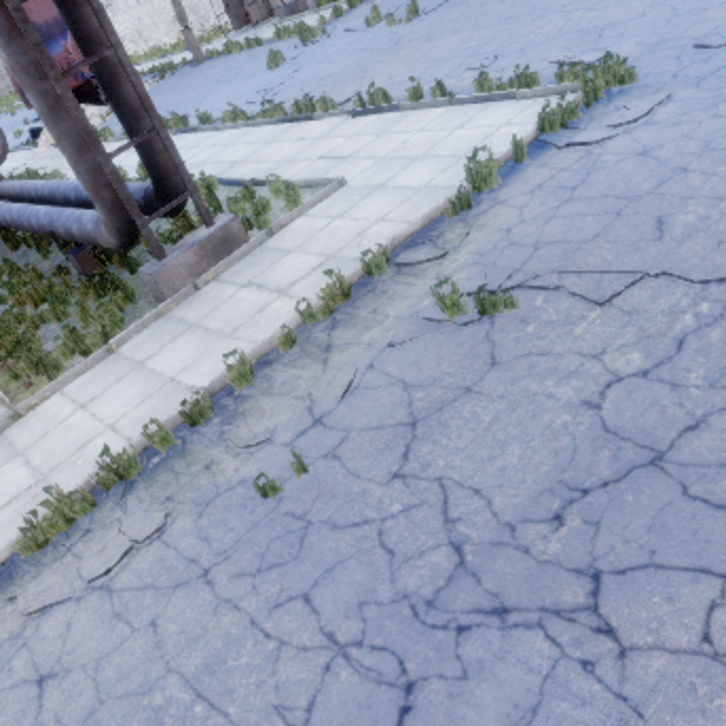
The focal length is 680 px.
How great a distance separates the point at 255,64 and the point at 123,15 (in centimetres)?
2686

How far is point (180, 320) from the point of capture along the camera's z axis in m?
10.4

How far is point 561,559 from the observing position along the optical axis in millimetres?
4487

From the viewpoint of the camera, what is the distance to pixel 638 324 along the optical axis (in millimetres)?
6338

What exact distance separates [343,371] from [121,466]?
262 cm

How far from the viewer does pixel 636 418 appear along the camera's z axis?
17.6ft

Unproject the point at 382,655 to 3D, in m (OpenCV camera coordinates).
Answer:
(0.13, 1.99, 4.33)

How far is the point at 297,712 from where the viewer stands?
4175 millimetres

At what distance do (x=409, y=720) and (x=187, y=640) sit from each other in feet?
6.73

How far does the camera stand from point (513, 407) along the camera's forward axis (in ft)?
19.7

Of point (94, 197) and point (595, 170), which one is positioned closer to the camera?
point (595, 170)

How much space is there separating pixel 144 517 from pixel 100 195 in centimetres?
601

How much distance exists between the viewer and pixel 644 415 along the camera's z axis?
17.6 feet

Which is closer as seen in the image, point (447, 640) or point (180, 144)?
point (447, 640)

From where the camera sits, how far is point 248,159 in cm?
1670

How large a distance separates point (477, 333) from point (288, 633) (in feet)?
12.3

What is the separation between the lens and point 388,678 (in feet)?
13.7

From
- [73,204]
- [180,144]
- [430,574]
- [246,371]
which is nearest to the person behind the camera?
[430,574]

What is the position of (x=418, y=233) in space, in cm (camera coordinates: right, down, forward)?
(74, -168, 976)

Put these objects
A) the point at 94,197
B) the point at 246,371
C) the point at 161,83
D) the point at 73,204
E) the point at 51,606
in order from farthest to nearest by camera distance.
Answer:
the point at 161,83
the point at 73,204
the point at 94,197
the point at 246,371
the point at 51,606

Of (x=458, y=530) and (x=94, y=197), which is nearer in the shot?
(x=458, y=530)

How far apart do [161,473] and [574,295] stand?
4.67 metres

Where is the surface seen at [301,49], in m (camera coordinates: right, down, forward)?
(-2.25, -10.91, 26.60)
